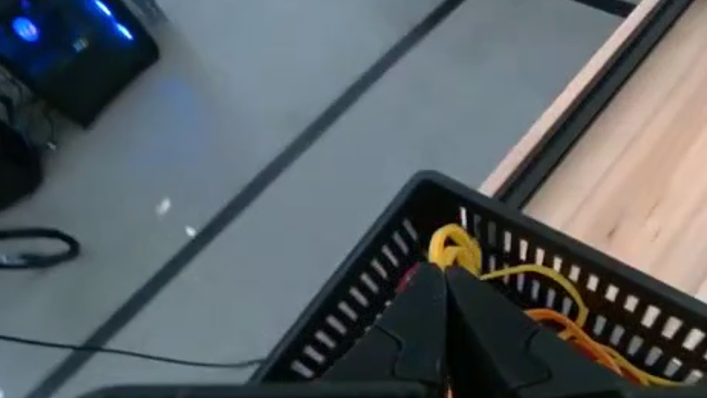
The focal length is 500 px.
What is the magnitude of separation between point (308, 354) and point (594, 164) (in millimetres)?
293

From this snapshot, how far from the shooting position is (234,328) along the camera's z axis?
1404 millimetres

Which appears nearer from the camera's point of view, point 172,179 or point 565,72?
point 565,72

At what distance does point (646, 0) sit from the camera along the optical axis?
1.418 ft

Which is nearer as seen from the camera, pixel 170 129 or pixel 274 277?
pixel 274 277

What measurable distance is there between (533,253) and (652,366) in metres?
0.075

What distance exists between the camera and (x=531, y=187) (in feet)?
1.233

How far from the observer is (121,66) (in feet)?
7.116

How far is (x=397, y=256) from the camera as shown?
0.680ft

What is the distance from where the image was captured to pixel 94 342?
5.054 ft

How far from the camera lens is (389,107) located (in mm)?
1661

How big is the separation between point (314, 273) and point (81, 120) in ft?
4.440

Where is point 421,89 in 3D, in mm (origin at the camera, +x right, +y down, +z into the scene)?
(232, -368, 1658)

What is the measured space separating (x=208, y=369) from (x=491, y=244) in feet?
4.331

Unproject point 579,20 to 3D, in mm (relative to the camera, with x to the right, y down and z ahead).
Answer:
(759, -600, 1601)

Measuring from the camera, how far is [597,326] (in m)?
0.203

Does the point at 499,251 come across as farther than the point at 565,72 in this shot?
No
